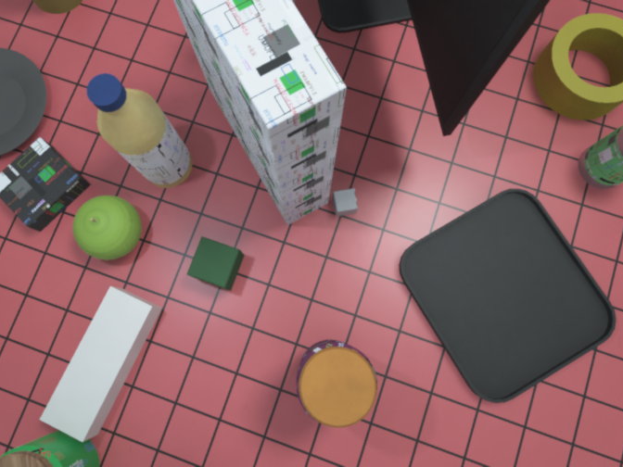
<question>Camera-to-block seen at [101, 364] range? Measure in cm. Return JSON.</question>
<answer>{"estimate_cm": 52.8}</answer>
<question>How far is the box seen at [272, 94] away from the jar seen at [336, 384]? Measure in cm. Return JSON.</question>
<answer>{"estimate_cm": 24.6}</answer>
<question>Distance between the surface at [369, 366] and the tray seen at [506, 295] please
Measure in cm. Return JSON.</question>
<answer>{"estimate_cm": 23.9}</answer>
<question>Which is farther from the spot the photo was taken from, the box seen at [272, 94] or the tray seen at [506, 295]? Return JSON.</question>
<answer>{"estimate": "tray"}</answer>
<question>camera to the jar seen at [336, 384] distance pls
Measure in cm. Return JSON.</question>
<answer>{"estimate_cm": 42.0}</answer>
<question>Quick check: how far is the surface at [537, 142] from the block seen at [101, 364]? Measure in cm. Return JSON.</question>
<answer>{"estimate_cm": 57.2}</answer>
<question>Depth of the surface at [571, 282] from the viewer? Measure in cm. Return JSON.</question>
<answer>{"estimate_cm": 58.4}</answer>
